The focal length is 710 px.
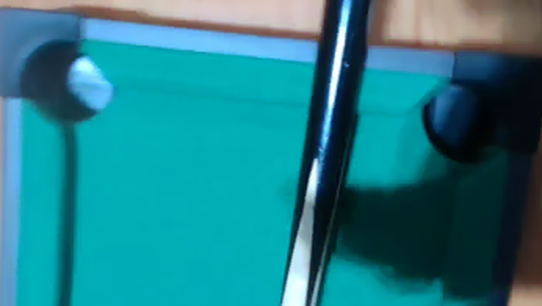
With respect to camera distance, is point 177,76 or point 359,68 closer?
point 359,68

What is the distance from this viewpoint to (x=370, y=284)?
1.085ft

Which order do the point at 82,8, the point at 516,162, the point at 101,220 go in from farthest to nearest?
the point at 82,8 > the point at 101,220 > the point at 516,162

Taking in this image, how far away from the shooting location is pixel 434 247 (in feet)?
1.070

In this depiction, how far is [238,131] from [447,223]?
4.12 inches

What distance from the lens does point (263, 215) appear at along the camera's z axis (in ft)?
1.086

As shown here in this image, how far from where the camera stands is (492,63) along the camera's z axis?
29.6 cm

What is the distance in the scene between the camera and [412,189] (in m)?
0.323

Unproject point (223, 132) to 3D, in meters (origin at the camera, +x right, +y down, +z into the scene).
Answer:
(-0.022, -0.009, 0.327)

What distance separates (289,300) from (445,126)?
104 mm

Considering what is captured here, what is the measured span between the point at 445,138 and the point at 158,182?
133mm

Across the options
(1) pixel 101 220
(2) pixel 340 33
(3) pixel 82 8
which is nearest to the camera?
(2) pixel 340 33

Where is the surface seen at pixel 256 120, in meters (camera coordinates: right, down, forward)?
(-0.007, -0.015, 0.325)

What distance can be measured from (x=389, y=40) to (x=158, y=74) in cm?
12.7

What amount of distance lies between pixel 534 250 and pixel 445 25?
0.127 m

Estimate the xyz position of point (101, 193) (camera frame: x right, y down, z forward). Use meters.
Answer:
(-0.080, 0.019, 0.334)

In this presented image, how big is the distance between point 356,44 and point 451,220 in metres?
0.094

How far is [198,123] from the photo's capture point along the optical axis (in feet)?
1.074

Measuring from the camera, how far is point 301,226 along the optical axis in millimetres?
297

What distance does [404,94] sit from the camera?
0.304 meters

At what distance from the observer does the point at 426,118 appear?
319 mm

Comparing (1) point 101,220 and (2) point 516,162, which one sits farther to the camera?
(1) point 101,220

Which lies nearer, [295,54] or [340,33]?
[340,33]
